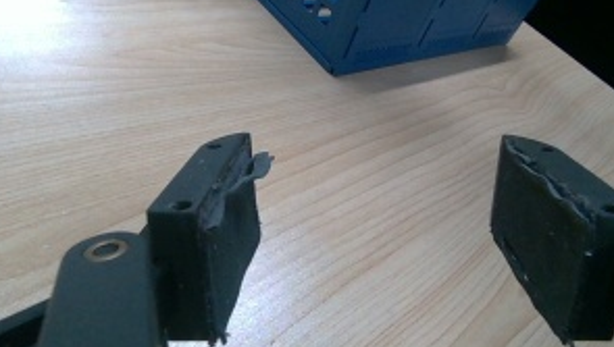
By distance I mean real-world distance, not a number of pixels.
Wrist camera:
The segment joining the spot at [82, 221] and the spot at [307, 98] has a length of 5.9in.
The range offset of the spot at [423, 44] beyond the spot at [146, 40] is 2.9in.
Straight-line distance, the spot at [223, 30] to the spot at [423, 44]: 6.1in.
The distance between the lens and the spot at [307, 98] is 11.4in.
The z-distance from the camera to the spot at [506, 318] is 8.5in.
A straight line from the spot at [590, 252] to the spot at [146, 40] would be 10.5in long.
From where the picture was taken, the spot at [590, 252] is about 2.9in away.
Measured from the camera, the spot at [223, 30] is 12.2in away.
